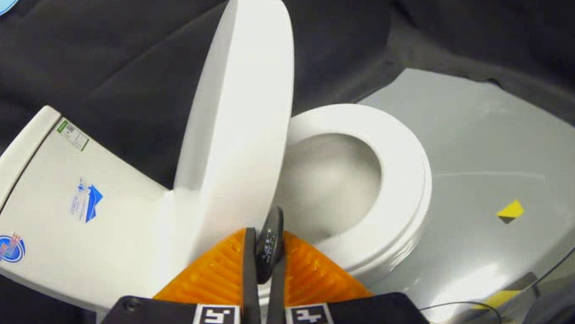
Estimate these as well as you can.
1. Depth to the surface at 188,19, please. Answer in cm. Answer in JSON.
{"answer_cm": 63.4}
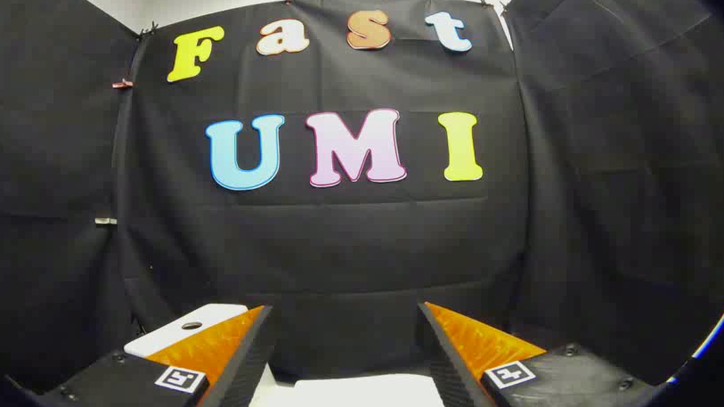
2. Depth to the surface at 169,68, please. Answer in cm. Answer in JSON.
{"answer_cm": 106.7}
